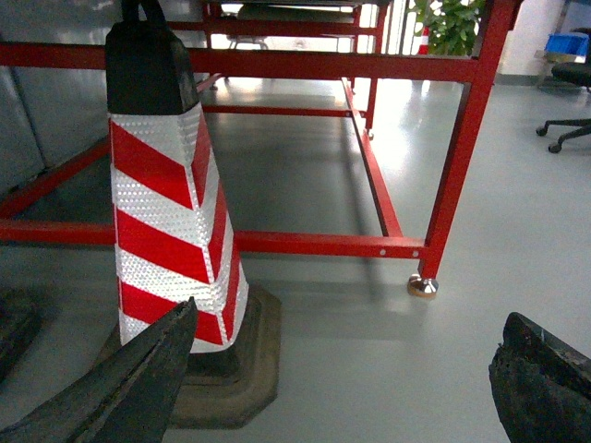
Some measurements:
From the lens, the spot at column 429, row 342 is about 0.827 m away.
The estimated depth of the spot at column 120, row 296 from the camera is 0.608 m.
Between the spot at column 43, row 151 and the spot at column 355, row 118, the one lying at greater depth is the spot at column 355, row 118.
The spot at column 120, row 296 lies at a distance from the spot at column 182, row 143 of about 0.284 m.
Seen from the camera, of the spot at column 223, row 233 and the spot at column 182, row 143 the further one is the spot at column 223, row 233.
Measured from the camera, the spot at column 376, row 314 is 0.894 m away.
